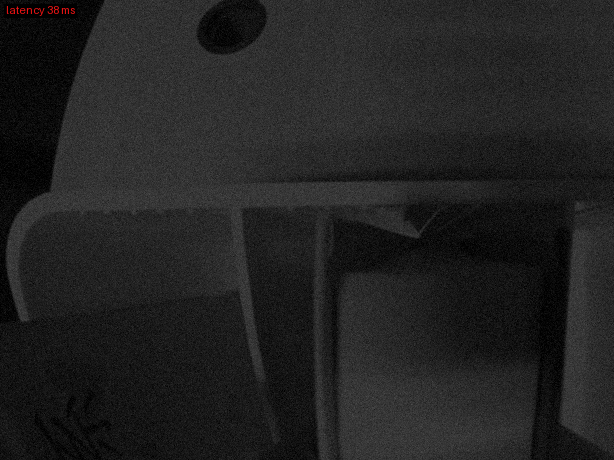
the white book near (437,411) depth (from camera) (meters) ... 0.060
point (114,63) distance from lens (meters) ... 0.300
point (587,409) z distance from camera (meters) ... 0.235
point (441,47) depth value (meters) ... 0.248
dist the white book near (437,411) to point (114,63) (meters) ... 0.337
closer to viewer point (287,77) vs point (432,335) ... point (432,335)
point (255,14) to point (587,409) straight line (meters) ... 0.373
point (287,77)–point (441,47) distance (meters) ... 0.097
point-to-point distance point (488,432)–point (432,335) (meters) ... 0.020
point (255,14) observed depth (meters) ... 0.276
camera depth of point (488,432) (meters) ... 0.058
